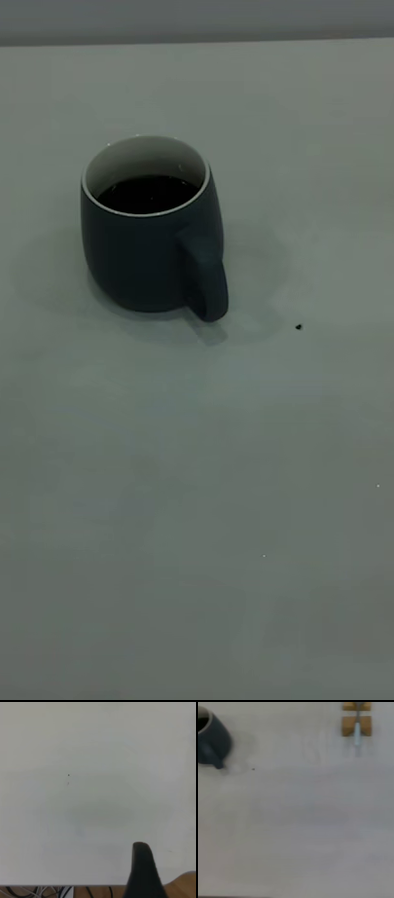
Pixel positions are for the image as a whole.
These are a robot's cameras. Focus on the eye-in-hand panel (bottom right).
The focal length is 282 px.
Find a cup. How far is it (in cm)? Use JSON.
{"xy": [208, 739], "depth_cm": 50.0}
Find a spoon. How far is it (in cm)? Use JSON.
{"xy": [356, 727], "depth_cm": 56.2}
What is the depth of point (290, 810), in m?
0.514
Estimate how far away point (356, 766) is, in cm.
55.2
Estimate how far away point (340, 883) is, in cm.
44.7
